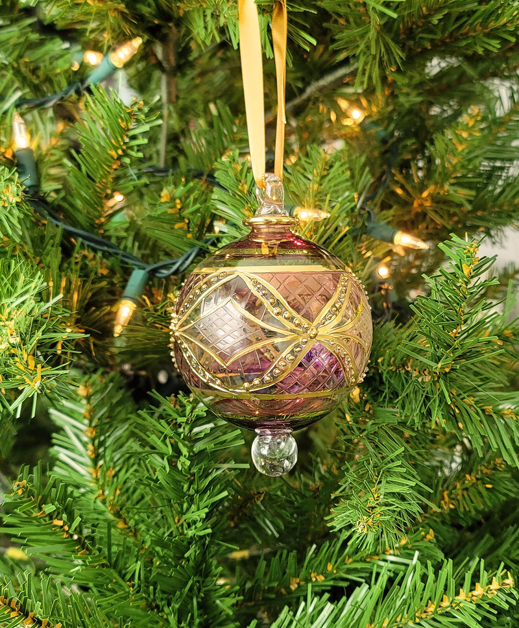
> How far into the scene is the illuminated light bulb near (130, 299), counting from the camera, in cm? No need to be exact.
roughly 41 centimetres
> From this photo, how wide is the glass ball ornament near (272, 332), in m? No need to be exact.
roughly 0.08 metres
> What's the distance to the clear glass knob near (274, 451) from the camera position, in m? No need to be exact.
roughly 0.37 metres
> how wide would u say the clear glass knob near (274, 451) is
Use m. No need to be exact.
roughly 0.02 metres
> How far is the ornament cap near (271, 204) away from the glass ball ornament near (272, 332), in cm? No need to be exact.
roughly 6 centimetres
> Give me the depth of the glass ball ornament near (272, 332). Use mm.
roughly 336 millimetres
